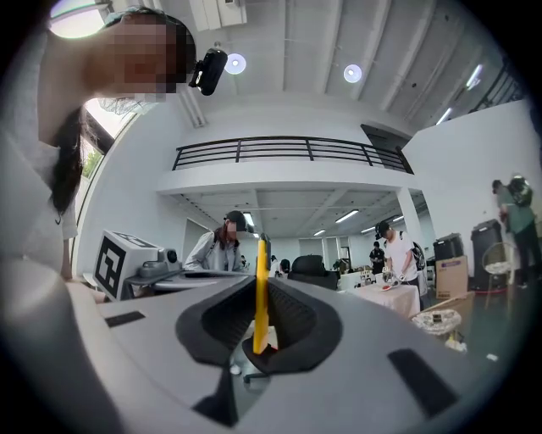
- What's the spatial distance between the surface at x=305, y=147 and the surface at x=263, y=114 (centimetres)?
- Looks like 172.4 cm.
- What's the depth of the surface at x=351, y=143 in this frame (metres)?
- Roughly 2.689 m.
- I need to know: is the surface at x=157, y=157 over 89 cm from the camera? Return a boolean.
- True
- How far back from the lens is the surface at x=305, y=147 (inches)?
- The camera is 103.1 in from the surface at x=305, y=147.
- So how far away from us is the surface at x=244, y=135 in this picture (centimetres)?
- Close to 280.4 cm.
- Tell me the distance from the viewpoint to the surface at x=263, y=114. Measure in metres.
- Maybe 3.063 m.
